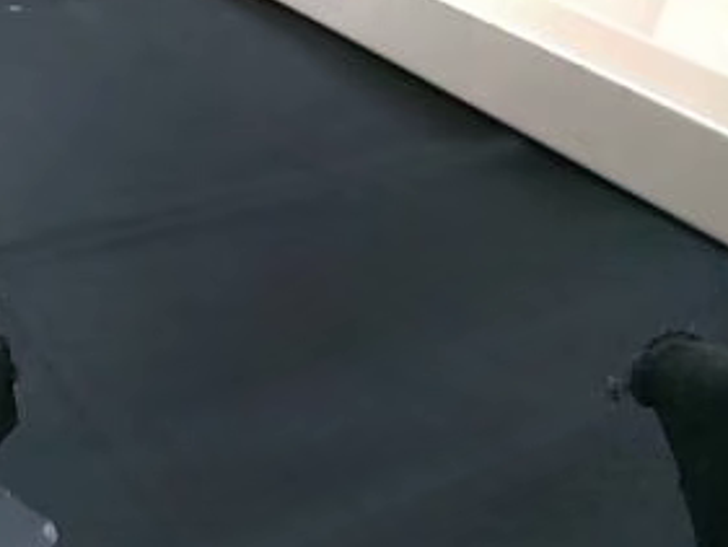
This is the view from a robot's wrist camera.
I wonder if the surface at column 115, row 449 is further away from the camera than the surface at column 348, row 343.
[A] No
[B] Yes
[A]
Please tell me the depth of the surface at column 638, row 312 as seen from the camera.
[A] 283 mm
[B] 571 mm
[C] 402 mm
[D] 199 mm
[A]
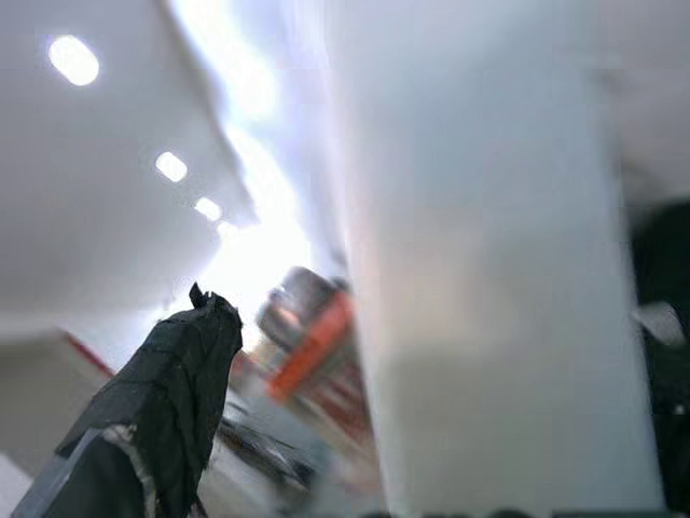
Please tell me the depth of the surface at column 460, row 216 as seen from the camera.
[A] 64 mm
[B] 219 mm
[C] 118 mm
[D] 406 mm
[A]
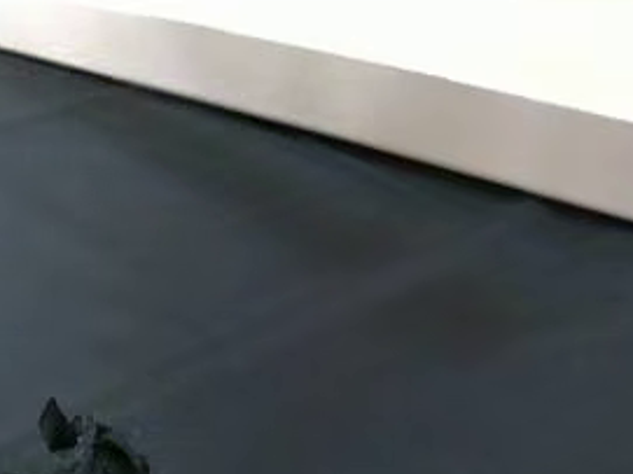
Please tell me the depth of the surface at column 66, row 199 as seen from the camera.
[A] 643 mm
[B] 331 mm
[B]
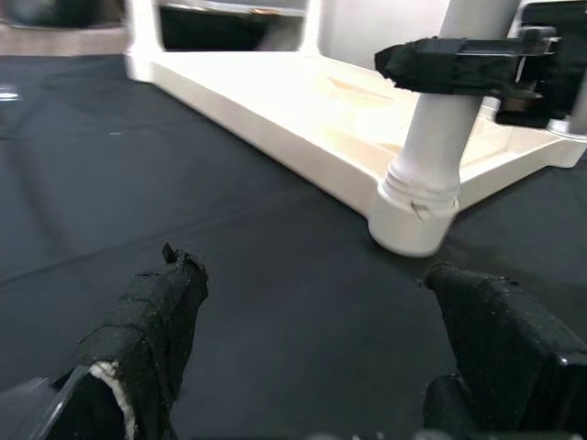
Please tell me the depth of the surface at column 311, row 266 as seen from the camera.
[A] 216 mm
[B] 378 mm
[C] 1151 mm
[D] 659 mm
[A]
